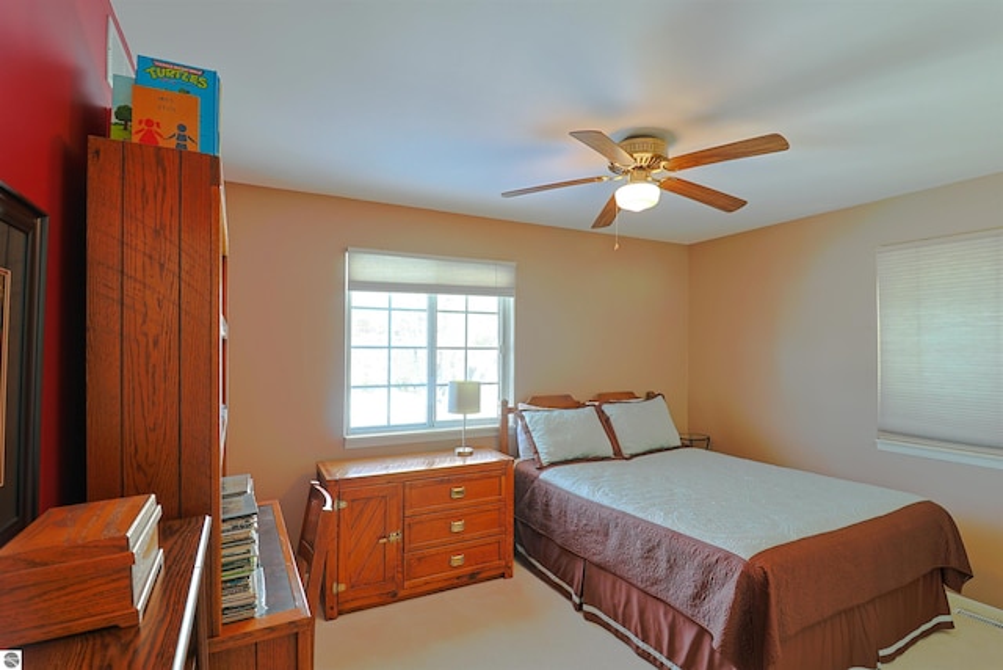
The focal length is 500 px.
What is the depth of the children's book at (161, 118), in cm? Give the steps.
Edges: (131, 118), (199, 118)
True size ≈ 16.5 cm
Size in the image = 199 − 131 = 68 px
Depth = focal length × true size / size in the image = 500 × 16.5 / 68 = 121.3 cm
